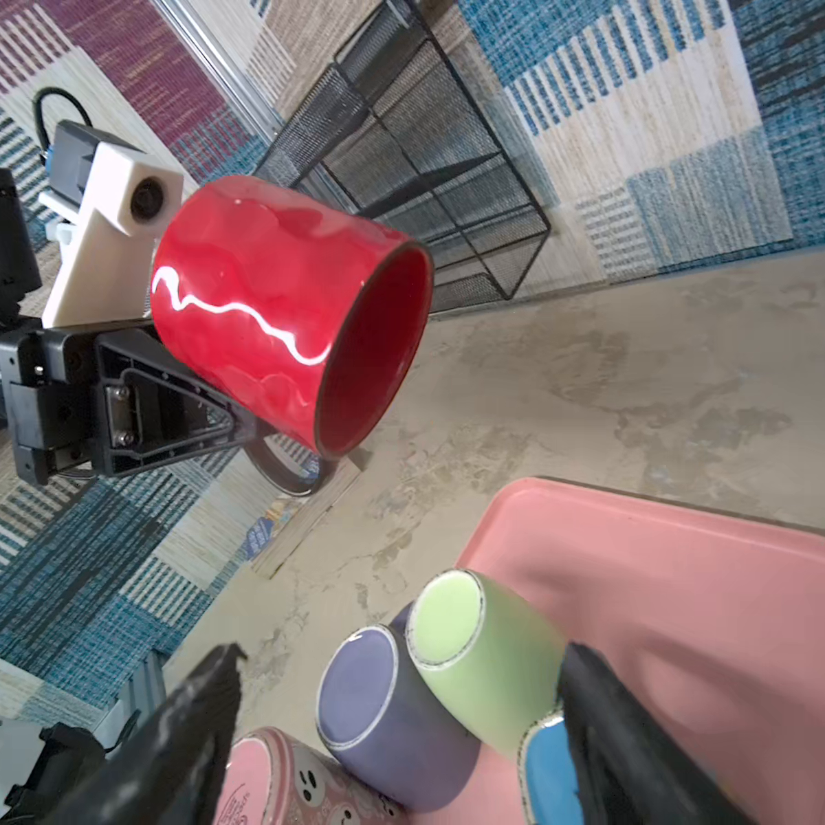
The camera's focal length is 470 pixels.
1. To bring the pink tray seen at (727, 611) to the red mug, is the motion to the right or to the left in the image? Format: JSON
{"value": "left"}
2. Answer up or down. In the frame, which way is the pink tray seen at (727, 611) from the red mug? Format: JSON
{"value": "down"}
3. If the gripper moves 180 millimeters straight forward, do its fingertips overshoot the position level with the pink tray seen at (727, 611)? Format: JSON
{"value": true}
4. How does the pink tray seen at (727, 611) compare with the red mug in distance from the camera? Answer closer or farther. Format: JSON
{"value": "farther"}
